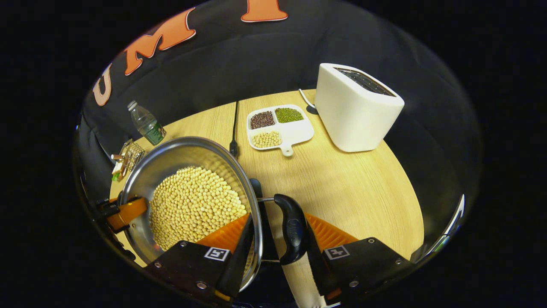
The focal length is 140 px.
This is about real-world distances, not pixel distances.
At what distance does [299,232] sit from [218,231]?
73mm

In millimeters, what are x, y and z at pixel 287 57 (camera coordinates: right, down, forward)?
(46, -400, 358)

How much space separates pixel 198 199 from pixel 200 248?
0.421 feet

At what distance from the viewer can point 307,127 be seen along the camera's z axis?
31.3cm

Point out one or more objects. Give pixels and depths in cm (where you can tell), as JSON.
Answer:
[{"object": "pot", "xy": [171, 154], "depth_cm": 17.8}, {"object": "black cable", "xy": [234, 128]}, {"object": "white toaster", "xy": [354, 109], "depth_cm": 18.2}, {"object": "dark induction cooktop", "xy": [256, 188]}]

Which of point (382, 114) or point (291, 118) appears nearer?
point (382, 114)

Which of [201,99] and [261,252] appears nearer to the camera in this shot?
[261,252]

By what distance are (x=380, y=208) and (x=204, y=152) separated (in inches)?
13.28

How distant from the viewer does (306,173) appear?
25.9 centimetres

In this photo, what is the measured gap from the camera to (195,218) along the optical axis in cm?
15.6

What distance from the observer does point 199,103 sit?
1.534 feet

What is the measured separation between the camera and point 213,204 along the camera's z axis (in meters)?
0.170

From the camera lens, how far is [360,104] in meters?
0.166

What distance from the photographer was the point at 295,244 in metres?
0.096

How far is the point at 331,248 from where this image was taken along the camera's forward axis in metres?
0.065

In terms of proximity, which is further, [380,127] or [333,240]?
[380,127]

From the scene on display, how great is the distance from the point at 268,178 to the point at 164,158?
0.647 feet

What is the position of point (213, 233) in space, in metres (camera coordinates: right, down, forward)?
(-0.053, 0.076, 0.094)
